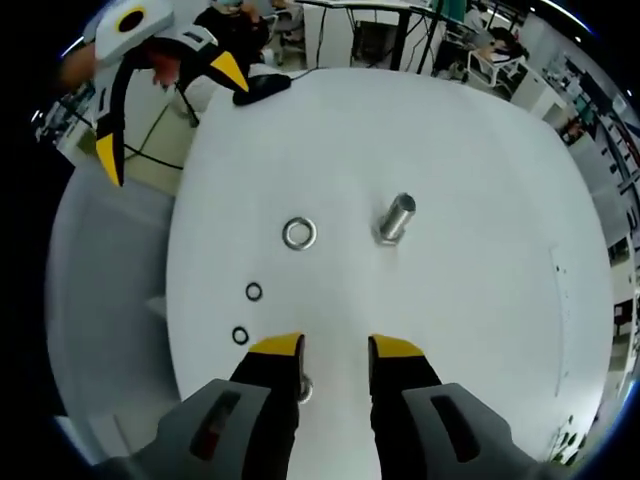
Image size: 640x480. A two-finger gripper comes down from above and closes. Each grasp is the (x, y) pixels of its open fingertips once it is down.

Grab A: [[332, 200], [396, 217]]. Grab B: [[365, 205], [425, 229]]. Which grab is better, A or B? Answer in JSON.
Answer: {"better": "B", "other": "finger_hits_object"}

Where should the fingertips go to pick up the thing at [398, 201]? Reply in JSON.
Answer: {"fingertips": [[366, 203], [425, 232]]}

